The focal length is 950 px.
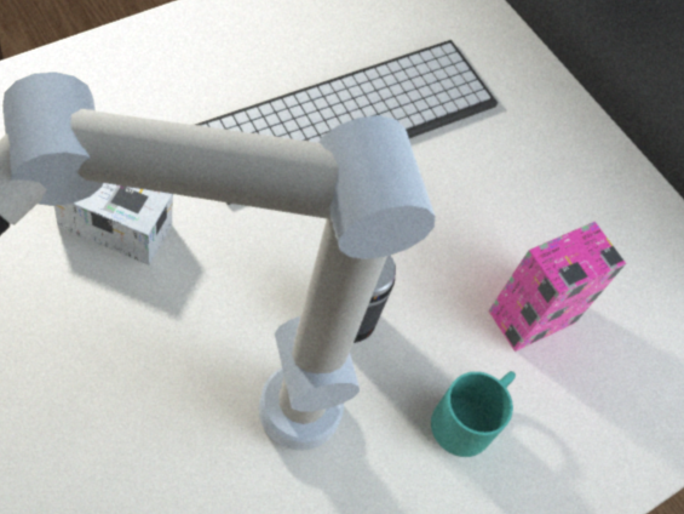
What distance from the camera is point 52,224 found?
1.18 m

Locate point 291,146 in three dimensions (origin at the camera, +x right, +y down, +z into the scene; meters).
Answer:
(-0.038, -0.082, 0.699)

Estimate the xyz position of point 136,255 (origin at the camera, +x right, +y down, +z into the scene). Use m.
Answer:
(-0.254, -0.002, 1.162)

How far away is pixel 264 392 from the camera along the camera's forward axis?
3.536 ft

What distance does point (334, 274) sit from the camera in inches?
30.45

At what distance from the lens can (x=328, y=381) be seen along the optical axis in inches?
36.96

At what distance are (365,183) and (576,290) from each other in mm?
494

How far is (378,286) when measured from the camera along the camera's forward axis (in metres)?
1.05

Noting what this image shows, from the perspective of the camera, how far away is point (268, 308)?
1.17 m

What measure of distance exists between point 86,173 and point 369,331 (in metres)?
0.50

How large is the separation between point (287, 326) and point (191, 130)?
314 millimetres

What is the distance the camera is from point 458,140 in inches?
53.17

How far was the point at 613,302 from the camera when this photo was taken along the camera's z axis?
49.46 inches

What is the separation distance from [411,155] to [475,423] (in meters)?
0.52

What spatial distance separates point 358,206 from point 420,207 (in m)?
0.04

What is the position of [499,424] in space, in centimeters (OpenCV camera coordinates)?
(18.1, 19.3, 110.1)

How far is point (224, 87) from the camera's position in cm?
133.0
